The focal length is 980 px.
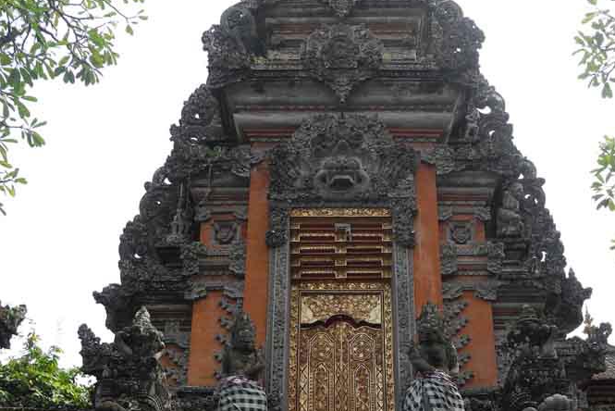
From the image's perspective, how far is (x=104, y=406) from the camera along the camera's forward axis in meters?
6.35

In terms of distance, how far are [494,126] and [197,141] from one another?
444 cm

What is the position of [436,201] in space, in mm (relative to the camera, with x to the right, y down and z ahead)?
(1759, -56, 13340)

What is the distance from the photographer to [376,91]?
14.2m

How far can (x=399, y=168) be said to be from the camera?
13402 mm

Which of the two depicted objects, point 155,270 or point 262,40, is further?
point 262,40

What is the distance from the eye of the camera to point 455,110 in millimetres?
14159

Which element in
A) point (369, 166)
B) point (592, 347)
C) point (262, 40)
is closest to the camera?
point (592, 347)

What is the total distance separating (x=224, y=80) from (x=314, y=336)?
13.9 ft

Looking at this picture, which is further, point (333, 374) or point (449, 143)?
point (449, 143)

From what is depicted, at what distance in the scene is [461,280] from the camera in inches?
501

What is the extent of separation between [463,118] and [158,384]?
856 centimetres

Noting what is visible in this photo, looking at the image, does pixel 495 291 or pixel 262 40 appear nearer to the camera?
pixel 495 291

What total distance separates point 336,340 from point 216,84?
439 centimetres

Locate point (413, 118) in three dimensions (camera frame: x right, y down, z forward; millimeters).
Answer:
(1532, -1255, 14091)

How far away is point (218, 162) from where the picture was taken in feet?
45.1

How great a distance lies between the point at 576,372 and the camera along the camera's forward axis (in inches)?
443

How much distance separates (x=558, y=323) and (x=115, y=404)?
26.3ft

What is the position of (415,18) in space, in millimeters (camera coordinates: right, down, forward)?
(1848, -3189, 16774)

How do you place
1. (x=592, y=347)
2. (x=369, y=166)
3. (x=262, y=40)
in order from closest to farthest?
(x=592, y=347) → (x=369, y=166) → (x=262, y=40)

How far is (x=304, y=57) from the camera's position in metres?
14.5

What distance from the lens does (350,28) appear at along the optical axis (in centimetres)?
1496

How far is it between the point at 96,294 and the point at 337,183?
11.6ft
